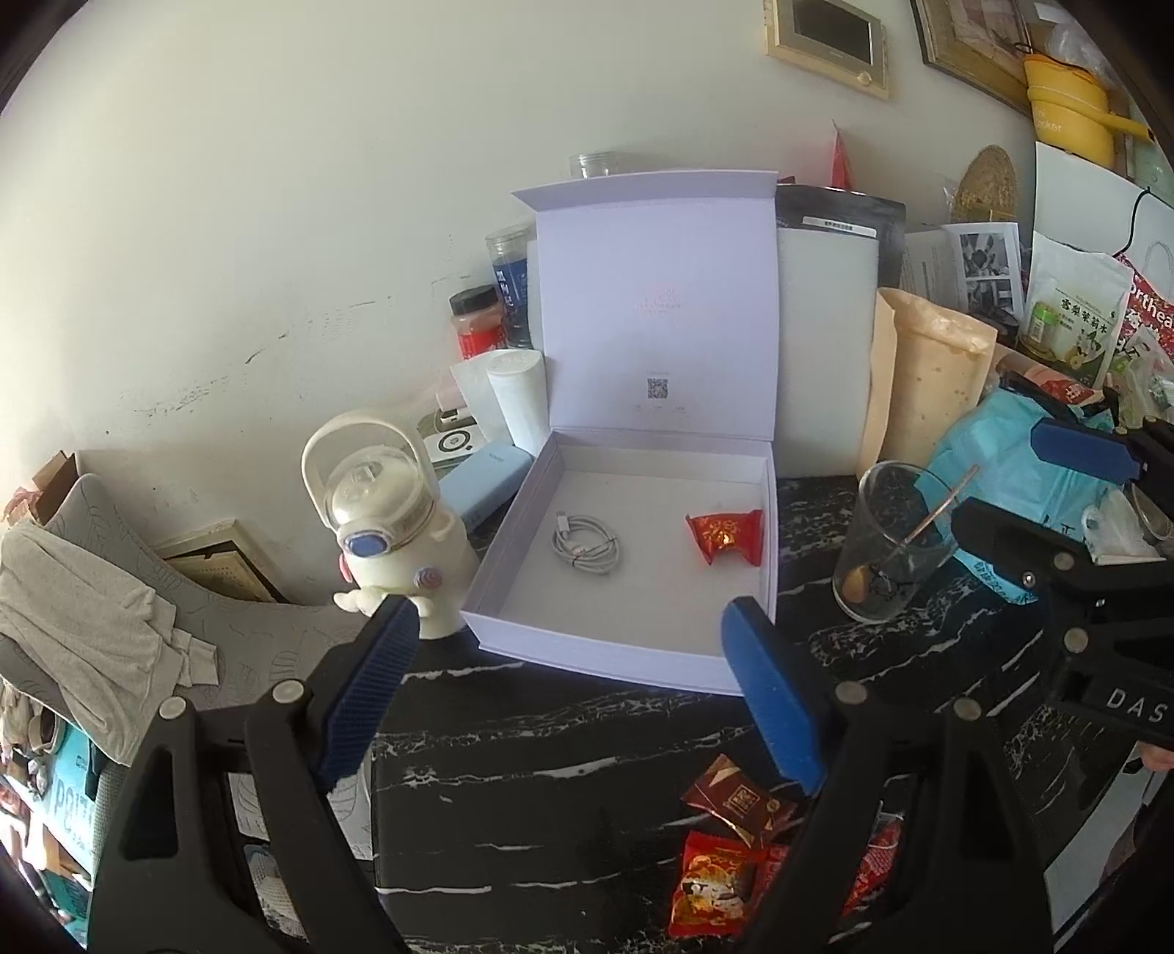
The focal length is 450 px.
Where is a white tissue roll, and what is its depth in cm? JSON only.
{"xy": [515, 372], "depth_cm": 42.1}
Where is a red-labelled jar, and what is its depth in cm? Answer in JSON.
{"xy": [478, 312], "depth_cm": 50.3}
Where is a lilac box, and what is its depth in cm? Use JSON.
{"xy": [658, 266], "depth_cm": 36.6}
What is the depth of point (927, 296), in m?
0.409
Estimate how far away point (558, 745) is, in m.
0.278
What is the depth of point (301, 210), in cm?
42.3
